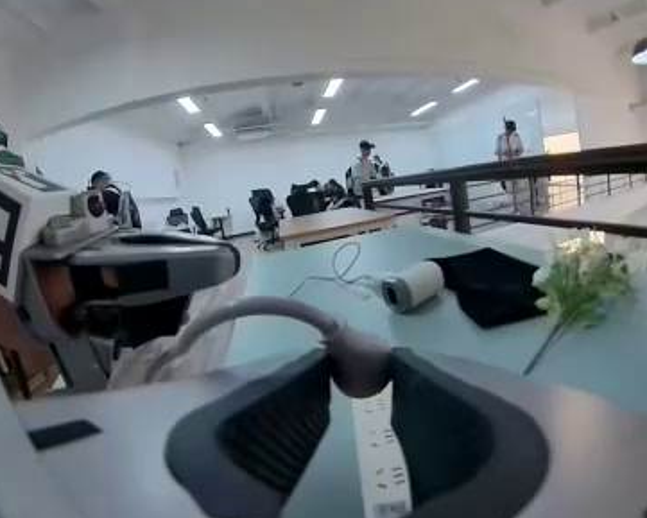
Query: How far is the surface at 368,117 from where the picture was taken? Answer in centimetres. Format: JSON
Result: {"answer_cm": 497}
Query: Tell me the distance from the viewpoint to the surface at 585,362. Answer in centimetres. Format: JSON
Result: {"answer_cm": 24}
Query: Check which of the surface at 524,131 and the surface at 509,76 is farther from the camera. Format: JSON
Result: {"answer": "surface at 524,131"}
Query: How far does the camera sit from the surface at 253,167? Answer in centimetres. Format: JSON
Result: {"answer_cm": 581}
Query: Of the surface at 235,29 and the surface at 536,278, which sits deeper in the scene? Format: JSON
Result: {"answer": "surface at 235,29"}
